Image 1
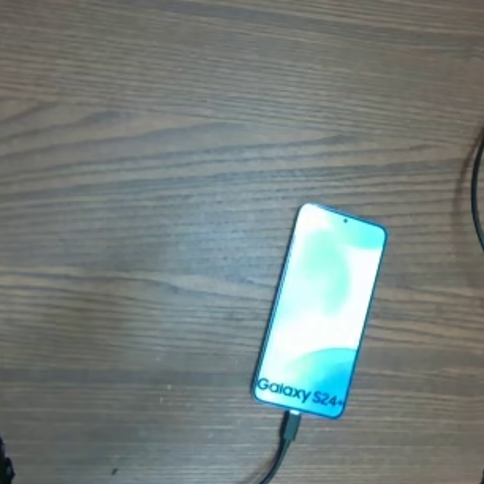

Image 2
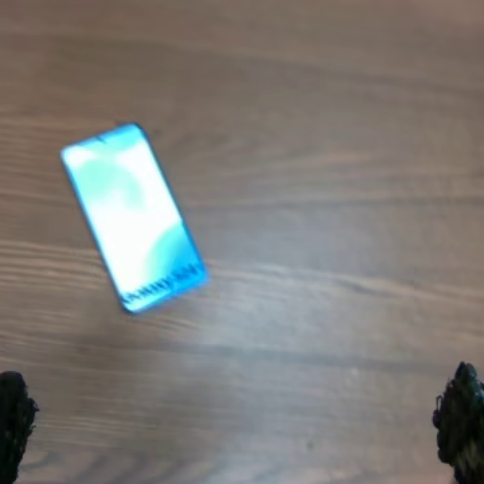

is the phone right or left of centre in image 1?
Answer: right
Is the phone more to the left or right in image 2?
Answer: left
